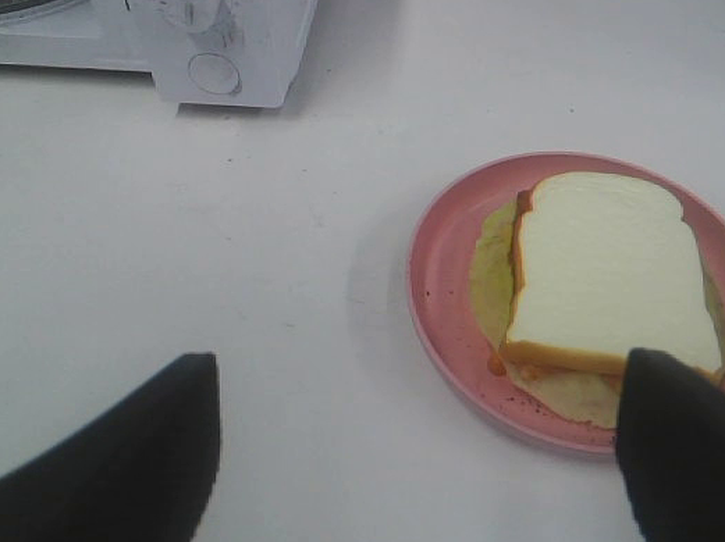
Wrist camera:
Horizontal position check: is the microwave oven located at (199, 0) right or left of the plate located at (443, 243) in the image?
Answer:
left
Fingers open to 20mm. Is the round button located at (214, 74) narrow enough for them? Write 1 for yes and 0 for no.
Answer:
0
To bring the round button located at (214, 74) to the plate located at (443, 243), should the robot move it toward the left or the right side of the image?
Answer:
right
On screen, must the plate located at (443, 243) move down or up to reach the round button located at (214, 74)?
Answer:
up
